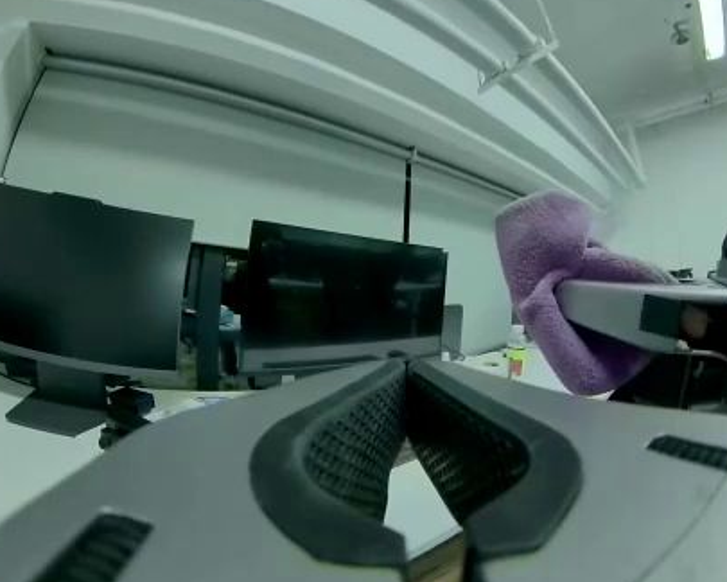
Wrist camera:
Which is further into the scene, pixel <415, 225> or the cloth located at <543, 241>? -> Pixel <415, 225> is the farther one.
